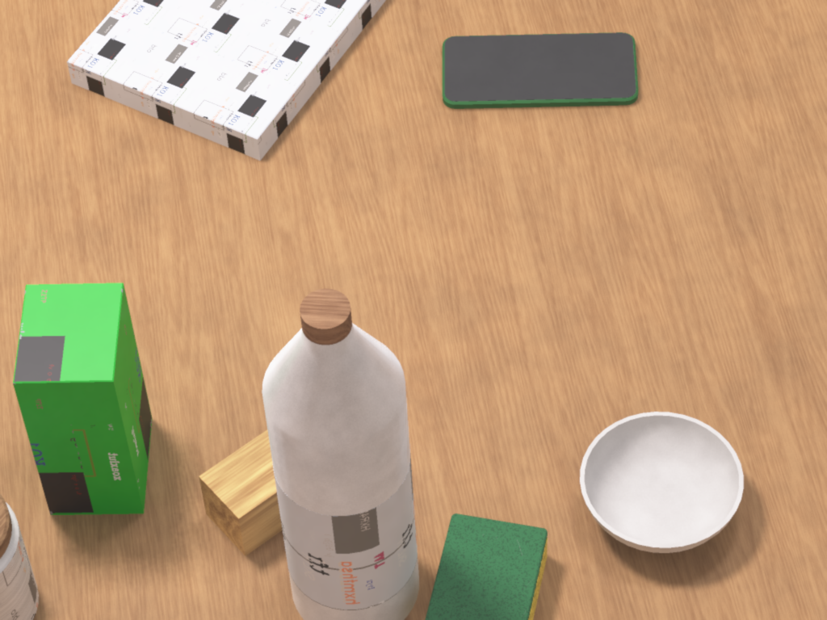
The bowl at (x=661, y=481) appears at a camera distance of 1.73 metres.
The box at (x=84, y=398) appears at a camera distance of 1.63 metres.
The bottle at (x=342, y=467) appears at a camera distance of 1.50 metres.
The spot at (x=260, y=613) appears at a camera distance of 1.68 metres.
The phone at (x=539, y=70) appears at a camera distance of 1.97 metres.
